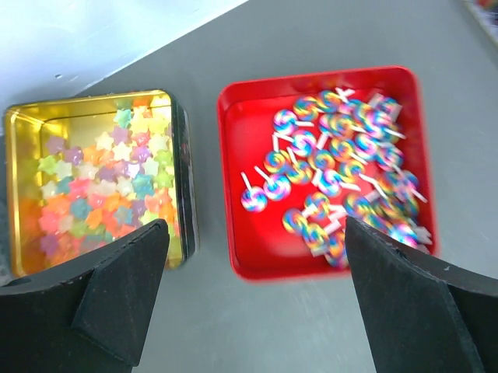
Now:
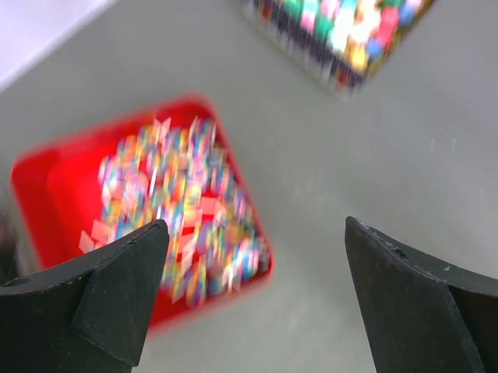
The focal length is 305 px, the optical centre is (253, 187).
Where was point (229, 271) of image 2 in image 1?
hidden
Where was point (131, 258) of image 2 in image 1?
on the gripper
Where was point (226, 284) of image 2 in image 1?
hidden
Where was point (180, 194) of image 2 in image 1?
[344, 163]
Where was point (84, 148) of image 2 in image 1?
[269, 95]
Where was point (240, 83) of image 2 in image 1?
[431, 69]
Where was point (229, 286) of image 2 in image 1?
hidden
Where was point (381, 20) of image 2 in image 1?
out of view
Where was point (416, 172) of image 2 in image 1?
out of view
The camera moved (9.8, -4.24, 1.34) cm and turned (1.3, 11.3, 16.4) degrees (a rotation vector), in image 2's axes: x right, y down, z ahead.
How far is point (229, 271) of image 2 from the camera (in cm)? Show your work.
Match in image 1: hidden, so can't triangulate
Depth ≈ 29.1 cm
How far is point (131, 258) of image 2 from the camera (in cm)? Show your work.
Match in image 1: it moves with the camera, so can't triangulate
Depth ≈ 10.7 cm
